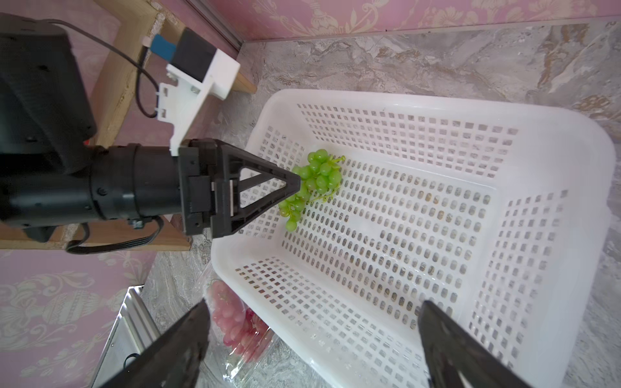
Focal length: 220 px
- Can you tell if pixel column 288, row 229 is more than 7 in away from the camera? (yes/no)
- Yes.
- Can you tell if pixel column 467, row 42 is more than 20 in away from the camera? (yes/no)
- No.
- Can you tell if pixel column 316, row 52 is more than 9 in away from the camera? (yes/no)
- Yes.
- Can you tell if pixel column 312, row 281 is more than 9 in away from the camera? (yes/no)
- Yes.
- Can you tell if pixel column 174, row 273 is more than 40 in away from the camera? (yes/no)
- No.
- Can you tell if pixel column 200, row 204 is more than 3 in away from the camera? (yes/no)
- Yes.
